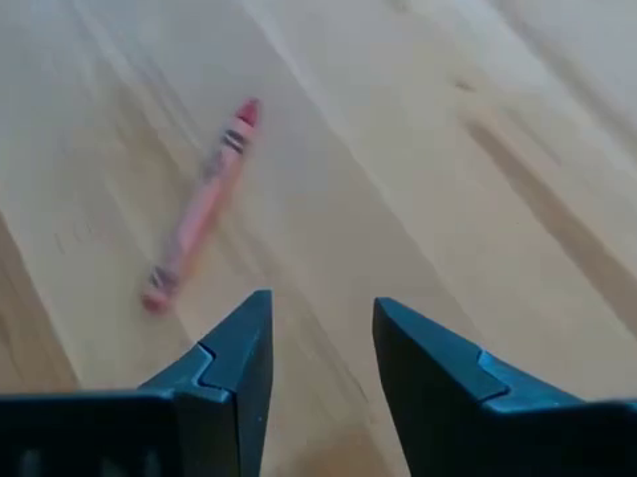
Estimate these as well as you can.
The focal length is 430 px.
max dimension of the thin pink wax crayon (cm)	9.6
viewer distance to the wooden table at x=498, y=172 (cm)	16.6
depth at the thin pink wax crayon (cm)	17.2
